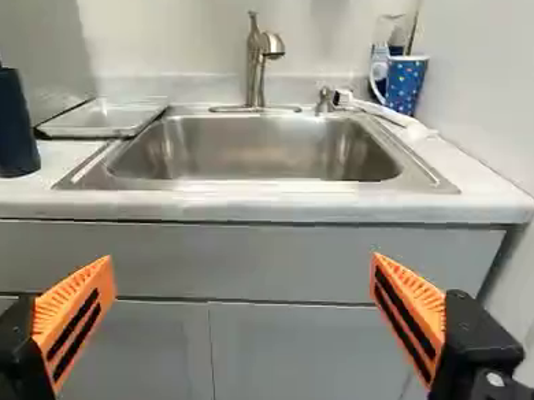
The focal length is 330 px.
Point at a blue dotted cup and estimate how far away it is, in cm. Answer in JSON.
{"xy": [405, 69], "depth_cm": 77.5}
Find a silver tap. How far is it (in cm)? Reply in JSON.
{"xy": [264, 47], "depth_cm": 67.8}
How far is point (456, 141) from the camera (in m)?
0.649
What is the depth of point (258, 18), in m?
0.916
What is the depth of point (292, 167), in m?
0.925
